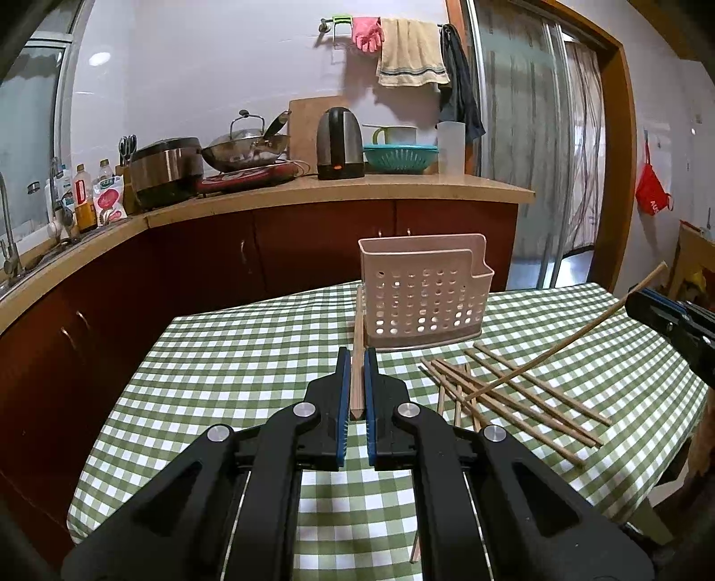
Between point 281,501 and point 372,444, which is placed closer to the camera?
point 281,501

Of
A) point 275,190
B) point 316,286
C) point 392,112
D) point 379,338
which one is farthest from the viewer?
point 392,112

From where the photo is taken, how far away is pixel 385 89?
960 mm

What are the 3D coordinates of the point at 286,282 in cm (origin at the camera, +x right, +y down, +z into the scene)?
(-19.4, -1.6, 73.6)

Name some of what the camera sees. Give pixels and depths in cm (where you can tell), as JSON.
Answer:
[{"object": "wooden counter", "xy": [402, 186], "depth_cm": 61.7}, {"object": "kettle", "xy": [340, 143], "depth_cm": 70.8}, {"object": "checked tablecloth", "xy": [233, 358], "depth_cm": 36.8}, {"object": "wooden chopstick", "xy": [358, 340]}, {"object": "pink perforated basket", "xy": [425, 295], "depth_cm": 34.2}]

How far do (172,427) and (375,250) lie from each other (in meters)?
0.350

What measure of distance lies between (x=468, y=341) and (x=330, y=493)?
288 mm

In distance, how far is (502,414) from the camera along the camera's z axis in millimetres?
256

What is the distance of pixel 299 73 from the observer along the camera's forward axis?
2.976ft

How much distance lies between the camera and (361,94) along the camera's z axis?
0.969m

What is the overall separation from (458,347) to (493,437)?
33.4cm

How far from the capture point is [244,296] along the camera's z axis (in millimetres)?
748

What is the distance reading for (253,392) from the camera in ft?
1.019

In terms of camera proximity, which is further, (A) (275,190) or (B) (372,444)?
(A) (275,190)

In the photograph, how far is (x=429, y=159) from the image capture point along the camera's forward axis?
875 mm

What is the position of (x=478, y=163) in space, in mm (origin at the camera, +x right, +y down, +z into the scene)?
(614, -632, 1201)

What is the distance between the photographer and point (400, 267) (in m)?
0.320

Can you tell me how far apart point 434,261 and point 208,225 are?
1.991 feet
